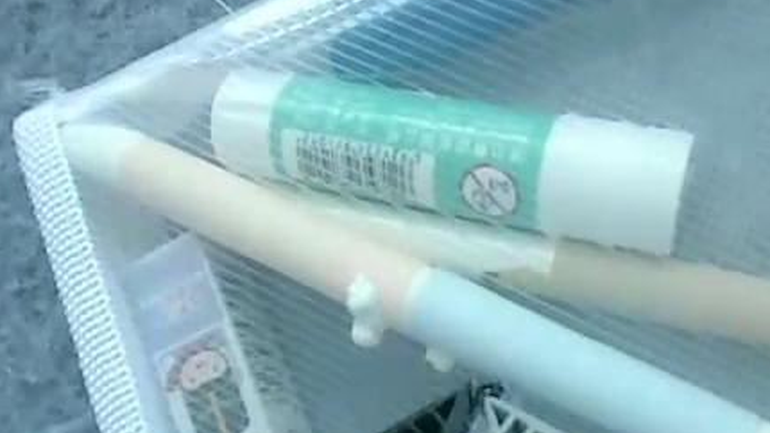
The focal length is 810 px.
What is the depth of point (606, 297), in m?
0.148
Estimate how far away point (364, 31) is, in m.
0.163
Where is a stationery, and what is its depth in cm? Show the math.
Location: (446, 179)
Edges: (209, 116), (679, 195)
Size in the image = √((679 − 209)² + (195 − 116)²) = 477 px
Physical size ≈ 9.6 cm
Distance from the camera = focal length × physical size ÷ size in the image = 810 × 9.6 ÷ 477 = 16.3 cm
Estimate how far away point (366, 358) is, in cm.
15.8
